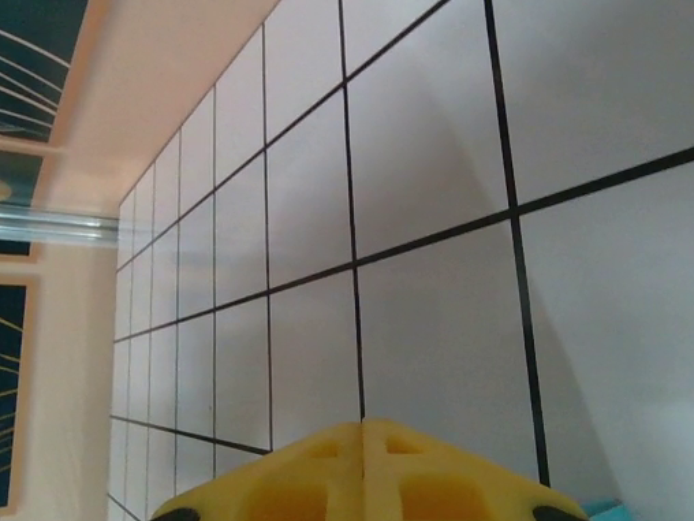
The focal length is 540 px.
How far is pixel column 512, row 157 from the box seen at column 612, row 520 in mm? No need to be exact.
Approximately 117 mm
the depth at the box seen at column 612, row 520 in mm? No need to be exact.
Approximately 147 mm
How far does the camera sit from pixel column 156, row 239 in mm? No need to be exact.
Approximately 602 mm
how far apart pixel column 156, row 239 and pixel column 364, row 447
In mm, please. No need to be exact.
Approximately 568 mm
Judging by depth only, is pixel column 512, row 157 nearer to the viewer than pixel column 324, row 301? (yes/no)
Yes
Which is closest to the camera between pixel column 396, row 144 and pixel column 309, row 37?
Pixel column 396, row 144
Seen from the camera, which is farther off, pixel column 364, row 447 or pixel column 129, row 334?
Pixel column 129, row 334
